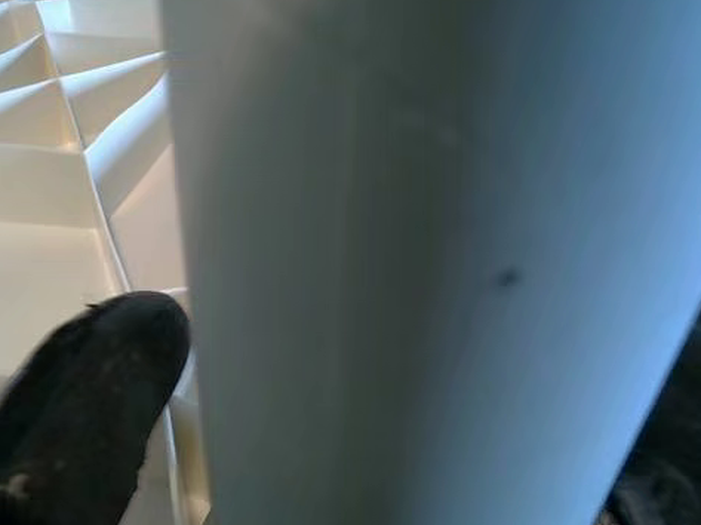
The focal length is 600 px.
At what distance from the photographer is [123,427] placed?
0.227ft

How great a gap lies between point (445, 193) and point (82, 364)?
4.7 cm

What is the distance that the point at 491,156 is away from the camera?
0.047 m

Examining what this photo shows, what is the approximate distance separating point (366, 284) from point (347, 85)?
0.058 feet

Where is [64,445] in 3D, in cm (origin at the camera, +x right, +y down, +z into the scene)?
(-3.0, 1.9, 6.1)

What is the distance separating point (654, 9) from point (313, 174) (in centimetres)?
2.8

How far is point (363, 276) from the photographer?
55 mm

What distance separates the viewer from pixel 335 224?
2.12 inches

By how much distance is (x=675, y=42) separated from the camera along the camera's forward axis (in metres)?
0.043

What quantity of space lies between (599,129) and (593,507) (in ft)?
0.127

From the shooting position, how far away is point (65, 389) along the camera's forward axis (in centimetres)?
6.5

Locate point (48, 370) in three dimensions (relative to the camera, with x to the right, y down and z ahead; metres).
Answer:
(-0.035, 0.012, 0.067)

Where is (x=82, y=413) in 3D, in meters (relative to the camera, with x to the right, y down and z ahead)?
(-0.030, 0.017, 0.065)

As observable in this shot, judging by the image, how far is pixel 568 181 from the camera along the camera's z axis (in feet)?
0.155

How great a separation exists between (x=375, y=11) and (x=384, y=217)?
17 mm

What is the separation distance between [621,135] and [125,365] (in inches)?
2.36

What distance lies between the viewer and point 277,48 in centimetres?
4.9

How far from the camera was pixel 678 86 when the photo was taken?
4.4 centimetres
